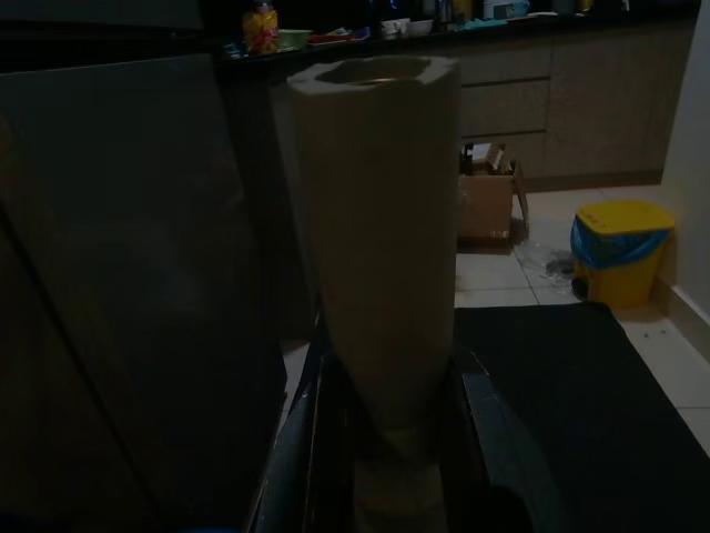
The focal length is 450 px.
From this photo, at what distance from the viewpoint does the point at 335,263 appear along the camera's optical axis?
7.0cm

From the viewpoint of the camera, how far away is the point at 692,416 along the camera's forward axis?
3.026 feet

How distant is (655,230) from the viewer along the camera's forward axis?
116.1 centimetres

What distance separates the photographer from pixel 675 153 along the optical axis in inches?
45.69

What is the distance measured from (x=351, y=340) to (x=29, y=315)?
549 millimetres

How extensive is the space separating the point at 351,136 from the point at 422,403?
0.169ft

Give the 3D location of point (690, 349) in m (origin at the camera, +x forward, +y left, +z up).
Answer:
(1.094, -0.815, -0.212)

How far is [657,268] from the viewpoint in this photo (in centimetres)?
122.3

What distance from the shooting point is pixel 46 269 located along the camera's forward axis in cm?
46.6

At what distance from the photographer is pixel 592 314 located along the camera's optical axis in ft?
4.088

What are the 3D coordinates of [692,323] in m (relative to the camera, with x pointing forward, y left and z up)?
(1.101, -0.825, -0.151)

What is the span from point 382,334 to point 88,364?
1.840ft

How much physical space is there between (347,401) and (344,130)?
0.048 m

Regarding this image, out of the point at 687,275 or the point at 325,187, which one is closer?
the point at 325,187

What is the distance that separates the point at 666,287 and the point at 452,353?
139.2 cm

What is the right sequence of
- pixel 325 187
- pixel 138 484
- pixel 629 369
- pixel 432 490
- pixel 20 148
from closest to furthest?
pixel 325 187
pixel 432 490
pixel 20 148
pixel 138 484
pixel 629 369

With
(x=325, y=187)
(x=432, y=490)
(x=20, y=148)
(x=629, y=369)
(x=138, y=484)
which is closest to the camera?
(x=325, y=187)

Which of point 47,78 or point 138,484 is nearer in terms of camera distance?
point 47,78

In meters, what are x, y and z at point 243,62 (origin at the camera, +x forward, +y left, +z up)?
(0.946, 0.236, 0.419)

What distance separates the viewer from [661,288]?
123.2cm

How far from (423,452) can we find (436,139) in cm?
6.3

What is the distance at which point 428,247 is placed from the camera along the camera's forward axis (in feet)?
0.222

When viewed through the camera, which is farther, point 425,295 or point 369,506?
point 369,506
